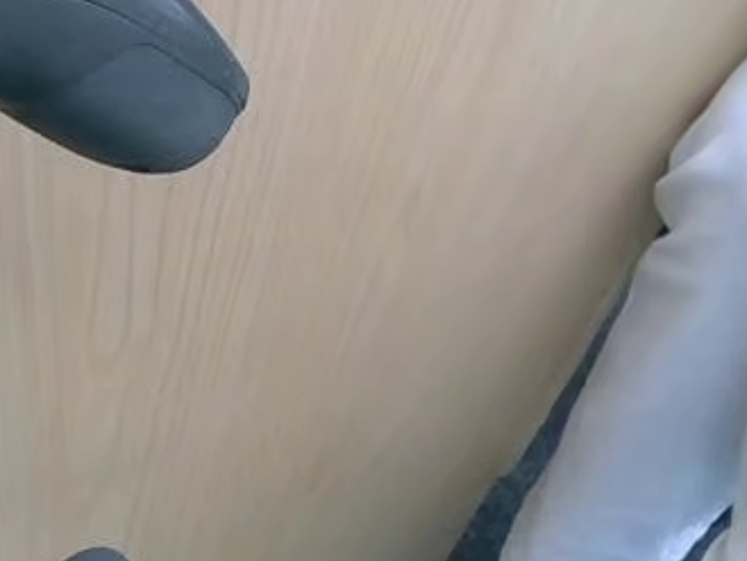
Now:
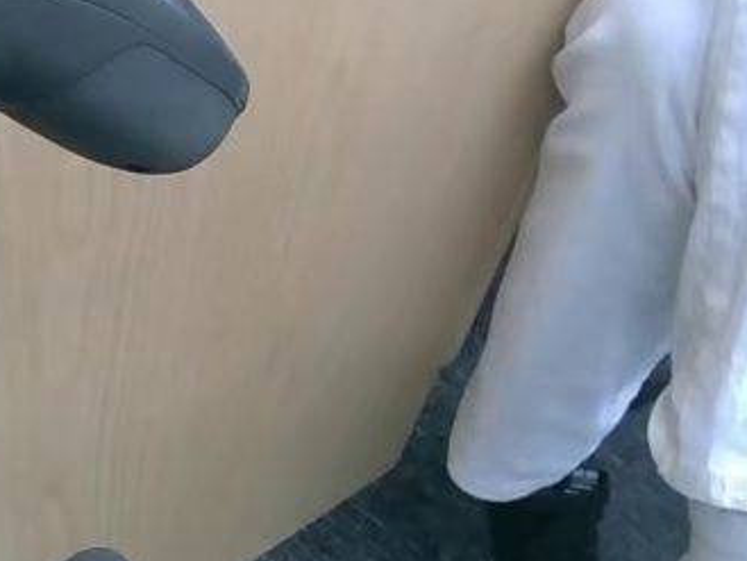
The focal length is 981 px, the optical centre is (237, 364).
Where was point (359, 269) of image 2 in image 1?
[419, 383]
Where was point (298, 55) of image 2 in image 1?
[371, 179]
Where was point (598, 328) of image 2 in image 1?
[671, 466]
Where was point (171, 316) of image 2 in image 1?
[212, 431]
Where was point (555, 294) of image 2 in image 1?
[627, 426]
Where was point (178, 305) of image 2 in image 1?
[220, 421]
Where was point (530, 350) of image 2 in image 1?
[594, 480]
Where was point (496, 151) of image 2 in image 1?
[576, 269]
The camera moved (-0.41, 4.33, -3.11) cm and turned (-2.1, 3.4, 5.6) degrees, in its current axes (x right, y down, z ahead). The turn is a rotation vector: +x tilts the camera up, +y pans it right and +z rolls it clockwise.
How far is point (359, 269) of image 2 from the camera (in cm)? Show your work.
Match in image 1: (419, 383)
Lens distortion: small
Corrected for the turn = (419, 383) rotated by (2.1, -3.4, -5.6) degrees = (359, 332)
Disparity in y = 332 - 269 = 63 px
Pixels from centre = 332 - 364 = -32 px
Depth = (focal length · move down - pixels from centre · move ahead) / disparity = (981 · 4.33 - (-32) · (-3.11)) / 63 = (4247.73 - 99.52) / 63 = 4148.21 / 63 = 65.8 cm
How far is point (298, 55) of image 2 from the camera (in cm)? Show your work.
Match in image 1: (371, 179)
Lens distortion: small
Corrected for the turn = (371, 179) rotated by (2.1, -3.4, -5.6) degrees = (293, 133)
Disparity in y = 133 - 55 = 78 px
Pixels from centre = 133 - 364 = -231 px
Depth = (focal length · move down - pixels from centre · move ahead) / disparity = (981 · 4.33 - (-231) · (-3.11)) / 78 = (4247.73 - 718.41) / 78 = 3529.32 / 78 = 45.2 cm
